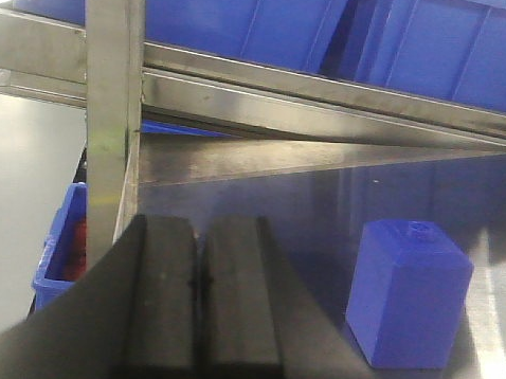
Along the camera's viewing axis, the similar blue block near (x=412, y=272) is 27.9cm out.
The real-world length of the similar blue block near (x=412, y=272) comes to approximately 8.3cm.
